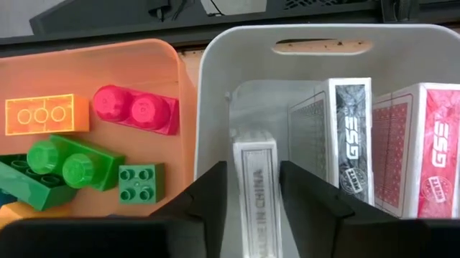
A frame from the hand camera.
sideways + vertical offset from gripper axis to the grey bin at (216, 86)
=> Left by 2.0 centimeters, up by 2.9 centimeters
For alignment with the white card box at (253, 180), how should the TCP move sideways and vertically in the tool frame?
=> Left by 0.1 centimeters, down by 0.2 centimeters
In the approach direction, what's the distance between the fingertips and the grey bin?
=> 5.7 centimeters
